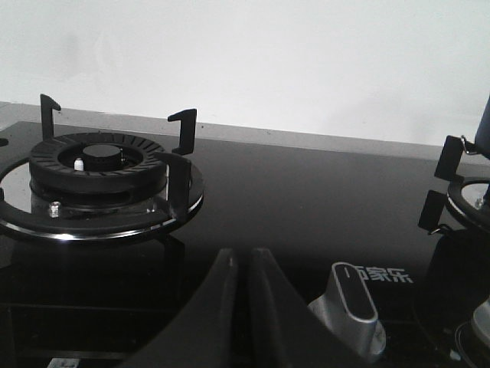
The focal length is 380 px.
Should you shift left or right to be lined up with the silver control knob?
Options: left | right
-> right
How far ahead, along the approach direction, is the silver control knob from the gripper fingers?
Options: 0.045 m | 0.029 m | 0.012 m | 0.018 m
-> 0.045 m
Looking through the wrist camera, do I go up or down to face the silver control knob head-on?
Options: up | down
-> down
